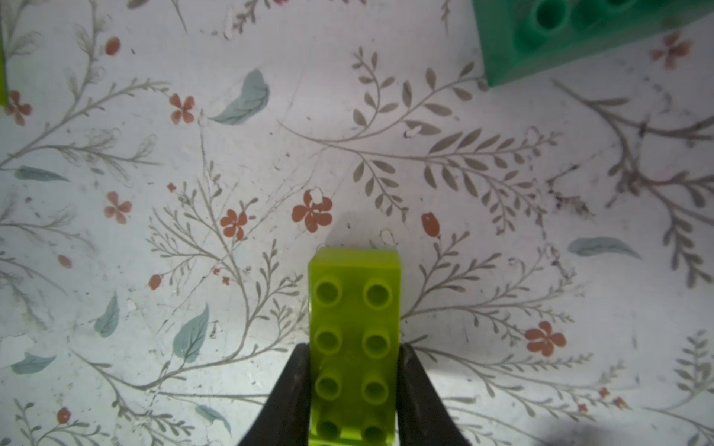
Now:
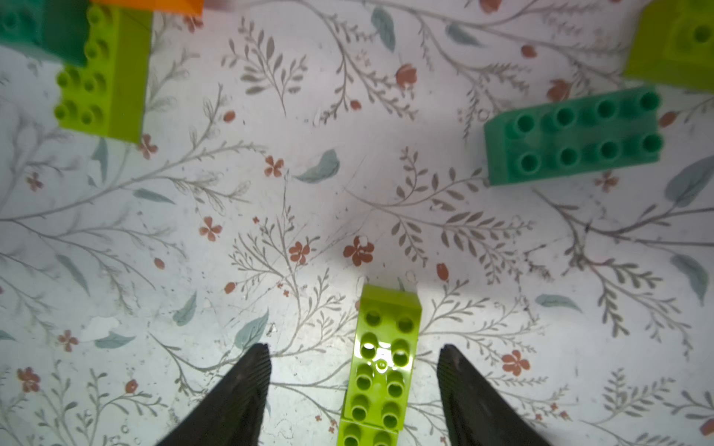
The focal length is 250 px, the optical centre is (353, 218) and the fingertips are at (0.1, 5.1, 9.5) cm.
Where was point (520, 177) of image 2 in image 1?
[536, 45]
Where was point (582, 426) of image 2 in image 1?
[646, 415]
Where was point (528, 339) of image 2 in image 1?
[562, 304]
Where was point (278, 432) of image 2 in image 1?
out of view
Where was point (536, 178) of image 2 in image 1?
[559, 57]
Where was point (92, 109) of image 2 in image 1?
out of view
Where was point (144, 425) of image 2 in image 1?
out of view
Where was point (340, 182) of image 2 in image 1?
[273, 116]
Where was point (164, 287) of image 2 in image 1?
[77, 290]
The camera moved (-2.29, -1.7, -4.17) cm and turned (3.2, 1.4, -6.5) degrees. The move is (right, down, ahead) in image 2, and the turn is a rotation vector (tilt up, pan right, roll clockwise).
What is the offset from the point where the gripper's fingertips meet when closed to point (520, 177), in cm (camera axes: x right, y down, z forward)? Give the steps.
In image 1: (536, 45)
Lens distortion: small
Without the rotation = (536, 45) rotated by (-3.2, -1.4, 6.5) degrees = (538, 88)
Disparity in y = 88 − 177 = -89 px
Pixels from centre = 88 − 218 = -130 px
Depth = (focal length × move down − pixels from centre × move ahead) ÷ disparity = (250 × (-1.7) − (-130) × (-4.17)) ÷ (-89) = (-425 − 542.1) ÷ (-89) = -967.1 ÷ (-89) = 10.9 cm
Right of the camera = (x − centre x) × depth ÷ focal length = (520 − 353) × 10.9 ÷ 250 = 7.3 cm
Down from the camera = (y − centre y) × depth ÷ focal length = (177 − 218) × 10.9 ÷ 250 = -1.8 cm
Offset = (right, down, depth) − fingertips = (7.3, -1.8, 10.9) − (0.1, 5.1, 9.5) = (7.2, -6.9, 1.4) cm
Between the fingers? no
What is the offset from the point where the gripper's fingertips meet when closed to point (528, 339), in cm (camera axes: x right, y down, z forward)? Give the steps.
In image 1: (562, 304)
Lens distortion: small
Without the rotation = (562, 304) rotated by (-3.2, -1.4, 6.5) degrees = (545, 341)
Disparity in x = 545 − 528 = 17 px
Pixels from centre = 545 − 353 = 192 px
Depth = (focal length × move right − pixels from centre × move ahead) ÷ disparity = (250 × (-2.29) − 192 × (-4.17)) ÷ 17 = (-572.5 − (-800.64)) ÷ 17 = 228.14 ÷ 17 = 13.4 cm
Right of the camera ≈ 9.4 cm
Down from the camera ≈ 6.1 cm
Offset = (right, down, depth) − fingertips = (9.4, 6.1, 13.4) − (0.1, 5.1, 9.5) = (9.3, 1.0, 3.9) cm
Between the fingers? no
